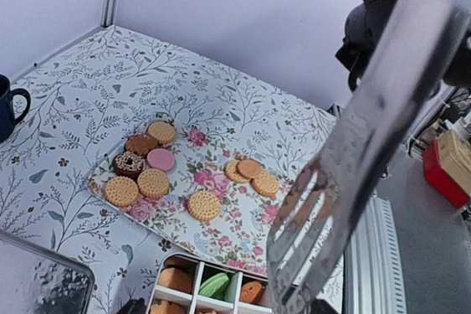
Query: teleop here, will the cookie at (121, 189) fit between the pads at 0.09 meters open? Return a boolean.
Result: True
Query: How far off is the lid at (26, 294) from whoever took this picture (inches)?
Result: Around 9.8 inches
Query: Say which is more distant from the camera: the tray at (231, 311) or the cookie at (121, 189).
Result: The cookie
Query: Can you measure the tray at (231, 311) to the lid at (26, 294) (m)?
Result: Around 0.236 meters
